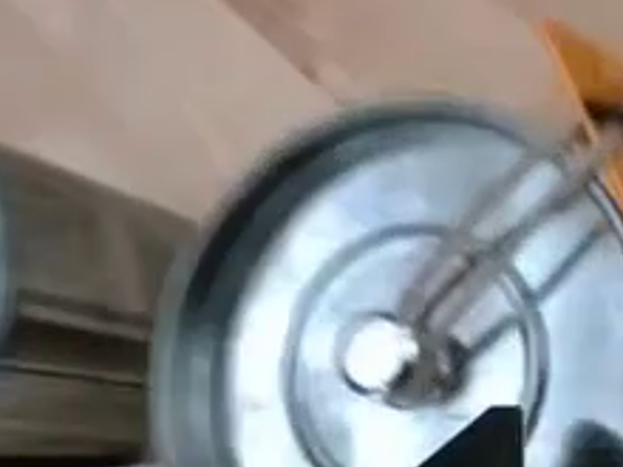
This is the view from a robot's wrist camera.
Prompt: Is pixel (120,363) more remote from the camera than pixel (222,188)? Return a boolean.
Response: false

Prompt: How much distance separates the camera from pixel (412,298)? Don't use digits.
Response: thirteen centimetres

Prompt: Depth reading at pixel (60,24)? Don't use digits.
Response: thirty-two centimetres

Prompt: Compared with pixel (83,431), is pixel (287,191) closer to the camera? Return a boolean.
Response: true

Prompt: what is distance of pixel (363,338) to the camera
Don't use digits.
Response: thirteen centimetres

